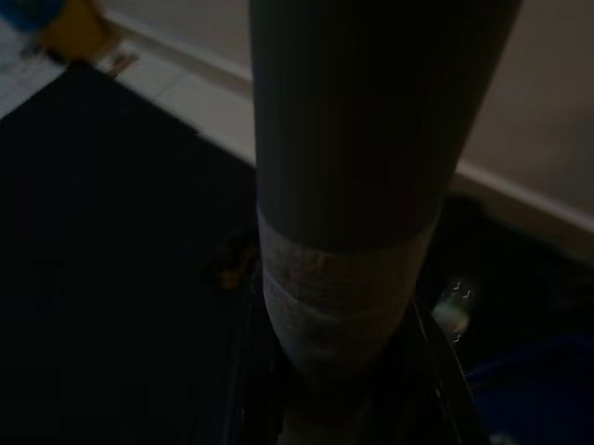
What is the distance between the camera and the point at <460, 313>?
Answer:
64.4cm.
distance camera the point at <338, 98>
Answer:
4.5cm.
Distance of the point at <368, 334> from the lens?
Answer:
6.1cm.
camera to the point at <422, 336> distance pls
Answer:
6.8cm.
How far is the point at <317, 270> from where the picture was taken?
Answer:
5.6cm.
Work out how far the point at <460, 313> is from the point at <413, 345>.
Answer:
64.8cm.
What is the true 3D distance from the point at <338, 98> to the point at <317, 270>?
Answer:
2.5cm.
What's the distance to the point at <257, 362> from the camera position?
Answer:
6.3cm.
